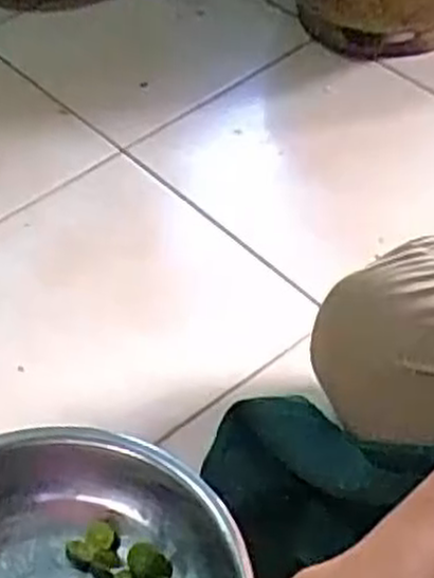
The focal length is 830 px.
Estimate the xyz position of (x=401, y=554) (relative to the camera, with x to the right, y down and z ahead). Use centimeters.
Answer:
(6.6, 9.5, 29.5)

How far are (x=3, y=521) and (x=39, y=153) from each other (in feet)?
1.415

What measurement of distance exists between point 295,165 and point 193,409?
316 mm

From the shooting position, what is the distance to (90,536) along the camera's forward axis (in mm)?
578

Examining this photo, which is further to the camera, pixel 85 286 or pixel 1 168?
pixel 1 168

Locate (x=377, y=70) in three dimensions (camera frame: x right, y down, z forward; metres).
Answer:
(0.170, -0.233, 0.953)

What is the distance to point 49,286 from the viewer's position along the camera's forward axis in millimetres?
751

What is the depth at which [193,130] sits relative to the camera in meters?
0.883

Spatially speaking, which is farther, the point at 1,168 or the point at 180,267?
the point at 1,168

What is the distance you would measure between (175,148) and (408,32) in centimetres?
27.7

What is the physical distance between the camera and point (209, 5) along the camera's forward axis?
39.63 inches

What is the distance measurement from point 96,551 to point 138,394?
0.158 metres

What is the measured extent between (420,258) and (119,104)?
2.257 ft

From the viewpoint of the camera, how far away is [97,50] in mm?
1095

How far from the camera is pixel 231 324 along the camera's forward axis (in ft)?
2.445

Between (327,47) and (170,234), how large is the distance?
312mm

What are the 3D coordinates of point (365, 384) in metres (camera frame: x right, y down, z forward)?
(0.095, 0.063, 0.543)

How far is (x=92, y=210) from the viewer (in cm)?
81.1

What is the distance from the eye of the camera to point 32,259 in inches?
30.10

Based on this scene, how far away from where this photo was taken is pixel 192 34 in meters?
1.050
